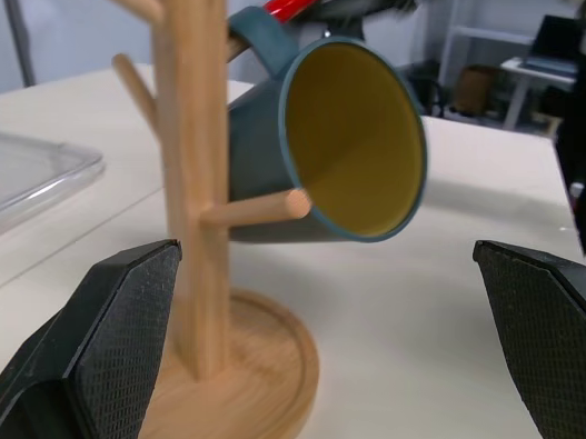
How far is the surface at column 403, row 105 from me, looking through this camera? Answer: 20.9cm.
How far is the surface at column 75, row 157 from me, looking through this camera? Answer: 45.1cm.
How far is the surface at column 179, row 82 from me, looking through this camera? Answer: 15.4cm.
How far is the surface at column 230, row 389 from me, looking through this camera? Answer: 21.8cm.
How far is the surface at column 403, row 121 from me, looking through this camera? Answer: 21.2cm.
How far is the surface at column 121, row 209 from me, looking through this camera? Answer: 40.2cm.
Depth estimate for the surface at column 375, row 81, please. Answer: 20.7cm.
How far do you reckon the surface at column 179, row 82 is from the surface at column 375, row 81? Answer: 9.6cm.
